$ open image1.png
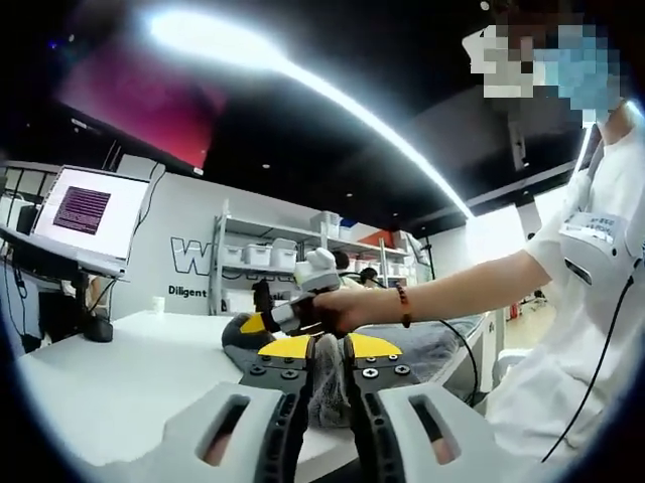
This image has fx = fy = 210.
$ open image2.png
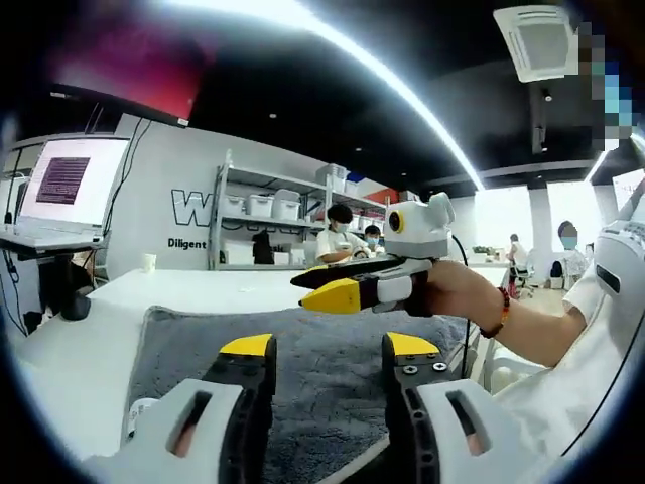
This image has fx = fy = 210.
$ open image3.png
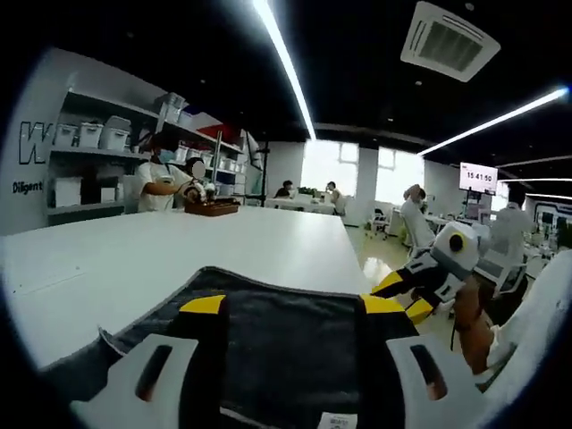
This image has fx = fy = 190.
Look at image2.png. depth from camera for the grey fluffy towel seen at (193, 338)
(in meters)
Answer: Approx. 0.21 m
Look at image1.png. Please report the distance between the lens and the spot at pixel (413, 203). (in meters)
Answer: Approx. 4.29 m
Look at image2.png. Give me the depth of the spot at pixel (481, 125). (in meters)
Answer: Approx. 2.32 m
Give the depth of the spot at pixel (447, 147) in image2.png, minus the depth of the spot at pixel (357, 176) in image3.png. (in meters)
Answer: -2.43 m
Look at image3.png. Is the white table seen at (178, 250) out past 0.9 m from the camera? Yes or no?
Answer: No
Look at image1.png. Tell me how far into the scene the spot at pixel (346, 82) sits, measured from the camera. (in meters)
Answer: Approx. 1.68 m
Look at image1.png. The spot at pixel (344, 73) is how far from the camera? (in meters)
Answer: Approx. 1.58 m
